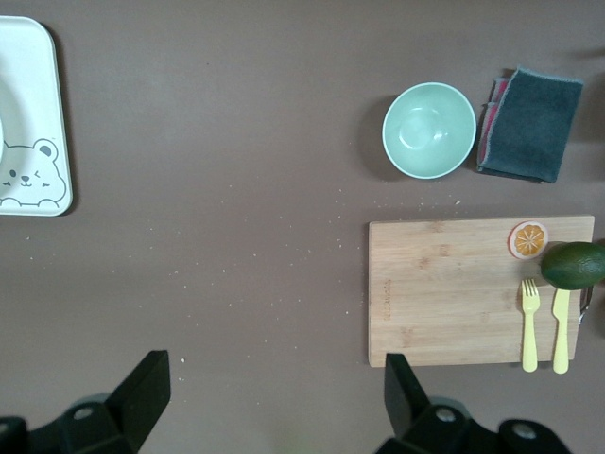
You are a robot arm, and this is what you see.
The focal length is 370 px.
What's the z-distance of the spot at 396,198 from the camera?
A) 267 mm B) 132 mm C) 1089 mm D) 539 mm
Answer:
D)
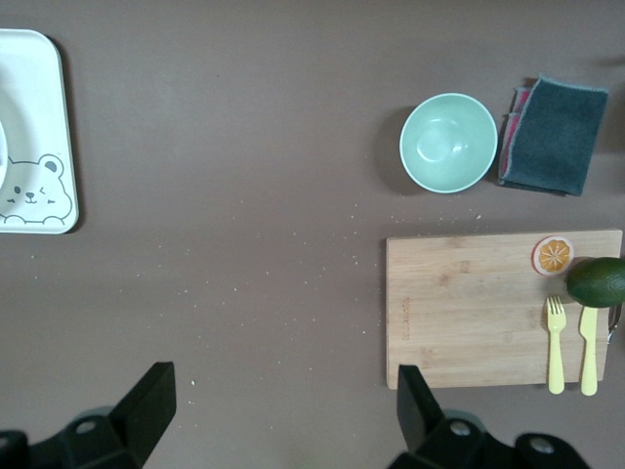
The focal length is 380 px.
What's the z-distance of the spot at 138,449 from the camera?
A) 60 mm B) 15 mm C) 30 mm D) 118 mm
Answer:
D)
